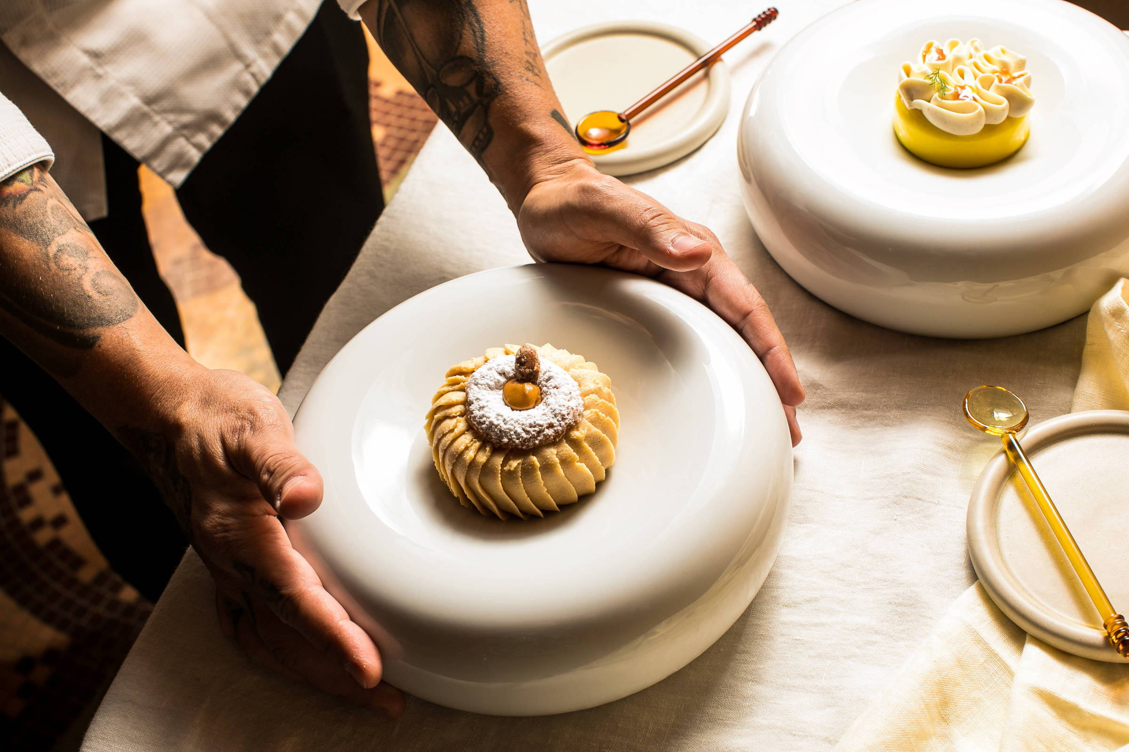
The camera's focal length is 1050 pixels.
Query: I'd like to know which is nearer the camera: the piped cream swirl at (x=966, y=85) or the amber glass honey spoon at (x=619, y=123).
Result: Pretty sure it's the piped cream swirl.
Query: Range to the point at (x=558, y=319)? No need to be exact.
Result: I'd say 0.56 m.
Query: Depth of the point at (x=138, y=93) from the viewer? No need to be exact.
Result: That's 0.65 m.
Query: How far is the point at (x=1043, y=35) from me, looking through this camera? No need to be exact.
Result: Maybe 0.61 m.
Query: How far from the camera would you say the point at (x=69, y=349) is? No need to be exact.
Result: It's 0.53 m away.
